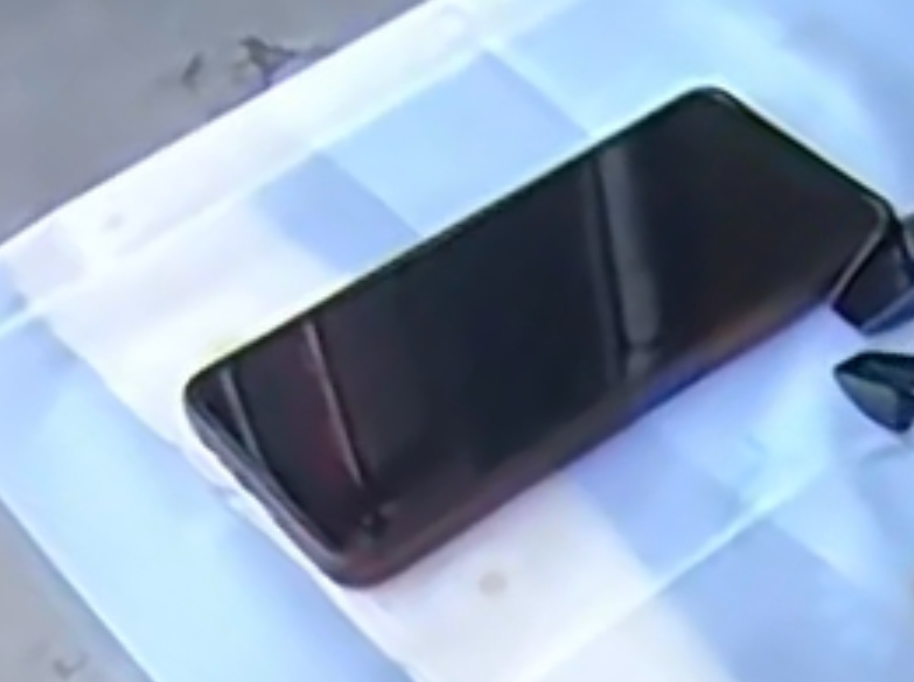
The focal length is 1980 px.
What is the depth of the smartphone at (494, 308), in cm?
47.9
